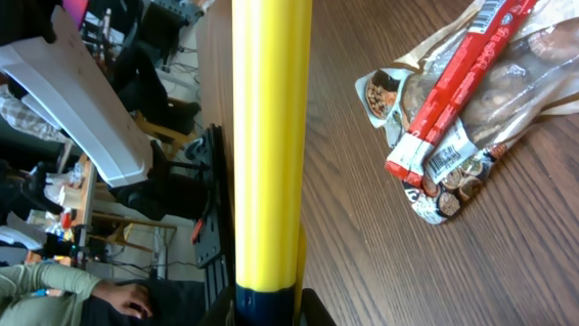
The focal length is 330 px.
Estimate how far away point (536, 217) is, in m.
0.215
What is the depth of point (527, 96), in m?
0.213
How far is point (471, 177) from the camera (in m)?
0.235
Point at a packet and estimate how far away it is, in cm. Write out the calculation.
Location: (460, 87)
Endpoints: (442, 73), (473, 93)
Size in the image = √((473 - 442)² + (93 - 73)²) = 37 px
Actual size ≈ 2.8 cm
Depth = focal length × actual size / size in the image = 330 × 2.8 / 37 = 25.0 cm
